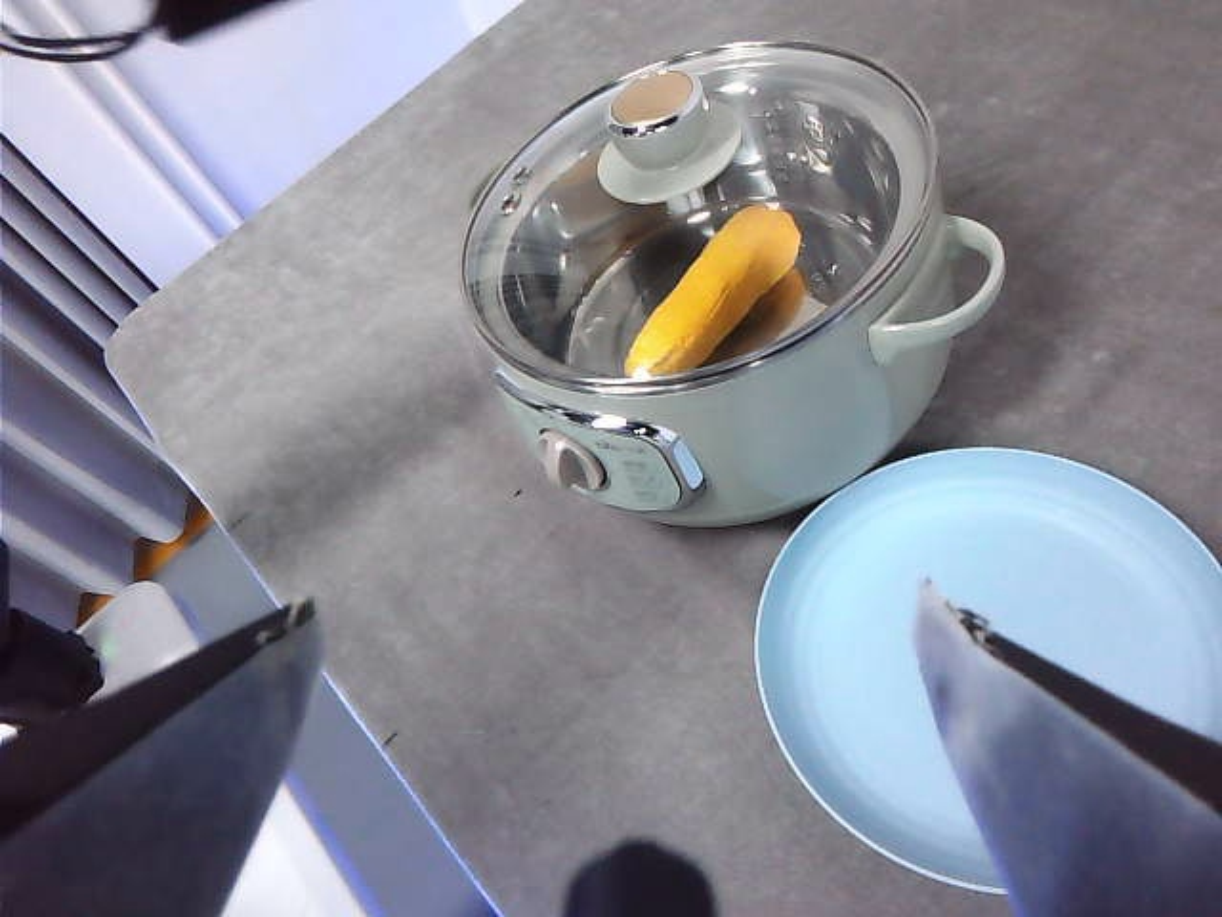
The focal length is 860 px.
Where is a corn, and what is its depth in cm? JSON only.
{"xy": [716, 287], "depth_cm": 46.2}
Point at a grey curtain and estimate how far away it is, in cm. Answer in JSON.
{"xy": [79, 287], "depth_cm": 140.2}
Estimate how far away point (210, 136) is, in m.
1.35
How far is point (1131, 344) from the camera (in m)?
0.46
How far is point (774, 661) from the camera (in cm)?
40.7
